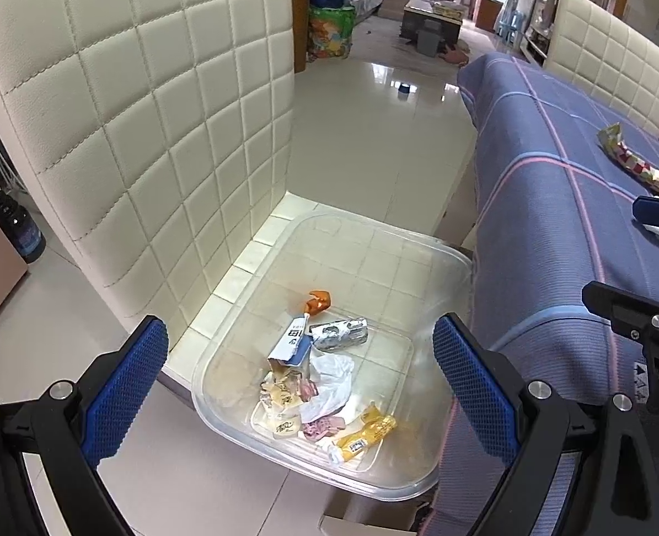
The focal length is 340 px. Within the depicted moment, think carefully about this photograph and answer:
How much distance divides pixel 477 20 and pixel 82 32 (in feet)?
20.095

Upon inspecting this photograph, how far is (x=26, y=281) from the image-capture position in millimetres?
894

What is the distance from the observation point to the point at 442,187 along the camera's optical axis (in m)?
1.443

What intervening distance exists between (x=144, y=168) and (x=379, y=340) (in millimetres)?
362

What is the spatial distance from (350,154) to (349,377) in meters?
1.276

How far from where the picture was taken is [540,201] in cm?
22.6

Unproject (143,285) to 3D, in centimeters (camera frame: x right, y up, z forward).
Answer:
(-18.5, -2.1, 30.5)

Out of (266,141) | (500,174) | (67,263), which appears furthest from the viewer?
(67,263)

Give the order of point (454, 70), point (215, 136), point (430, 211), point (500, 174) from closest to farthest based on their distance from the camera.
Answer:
point (500, 174) < point (215, 136) < point (430, 211) < point (454, 70)

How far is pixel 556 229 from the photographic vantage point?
20.3cm

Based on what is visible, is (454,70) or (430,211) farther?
(454,70)

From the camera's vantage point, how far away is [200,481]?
0.683 metres

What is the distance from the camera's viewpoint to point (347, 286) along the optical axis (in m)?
0.514

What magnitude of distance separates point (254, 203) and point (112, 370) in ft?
1.501

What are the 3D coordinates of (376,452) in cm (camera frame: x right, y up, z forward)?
(5.7, -21.4, 35.2)

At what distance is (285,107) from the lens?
452mm

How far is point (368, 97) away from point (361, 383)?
1881mm

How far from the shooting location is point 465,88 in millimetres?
569

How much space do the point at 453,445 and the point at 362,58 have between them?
2756mm

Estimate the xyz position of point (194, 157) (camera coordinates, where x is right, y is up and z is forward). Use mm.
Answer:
(-141, 114, 324)

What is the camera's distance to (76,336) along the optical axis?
0.832 meters

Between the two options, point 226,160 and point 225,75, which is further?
point 226,160

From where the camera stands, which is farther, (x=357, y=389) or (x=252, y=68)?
(x=357, y=389)
